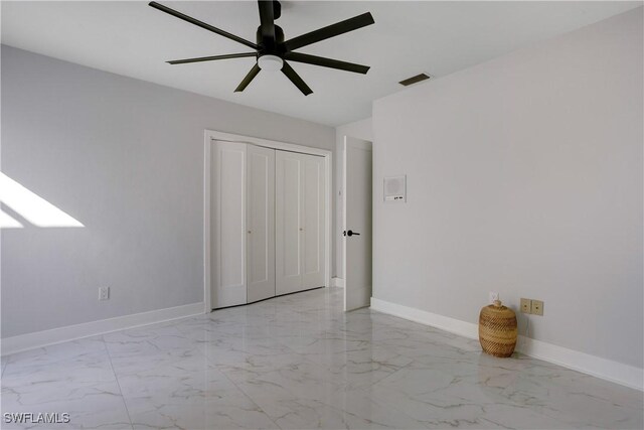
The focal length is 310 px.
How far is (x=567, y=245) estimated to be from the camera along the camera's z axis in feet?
7.60

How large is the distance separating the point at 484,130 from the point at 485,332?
1.73 m

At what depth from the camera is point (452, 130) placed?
2.98 meters

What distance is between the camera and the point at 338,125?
480 centimetres

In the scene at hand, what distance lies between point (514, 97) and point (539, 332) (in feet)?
6.32

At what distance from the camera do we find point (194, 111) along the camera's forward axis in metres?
3.47

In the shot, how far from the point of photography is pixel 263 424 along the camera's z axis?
165 centimetres

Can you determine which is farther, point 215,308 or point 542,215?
point 215,308

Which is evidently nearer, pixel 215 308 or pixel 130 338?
pixel 130 338

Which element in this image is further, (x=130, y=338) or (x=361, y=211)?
(x=361, y=211)

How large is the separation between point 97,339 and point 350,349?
227 cm

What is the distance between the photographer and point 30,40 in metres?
2.42

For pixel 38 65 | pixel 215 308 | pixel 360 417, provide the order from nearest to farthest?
pixel 360 417, pixel 38 65, pixel 215 308

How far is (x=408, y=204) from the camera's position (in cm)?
336

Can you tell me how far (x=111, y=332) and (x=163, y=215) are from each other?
3.97 feet

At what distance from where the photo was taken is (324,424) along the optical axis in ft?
5.43

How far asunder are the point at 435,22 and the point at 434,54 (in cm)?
48

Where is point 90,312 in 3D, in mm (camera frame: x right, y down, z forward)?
(-2140, 900, 2838)

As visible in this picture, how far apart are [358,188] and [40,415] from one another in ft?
10.5

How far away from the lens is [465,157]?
289 cm

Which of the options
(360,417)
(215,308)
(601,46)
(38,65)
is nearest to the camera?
(360,417)

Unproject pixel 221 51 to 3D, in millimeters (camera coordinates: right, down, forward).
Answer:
(-840, -1367, 2580)

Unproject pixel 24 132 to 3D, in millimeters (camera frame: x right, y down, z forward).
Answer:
(-2462, -683, 2547)
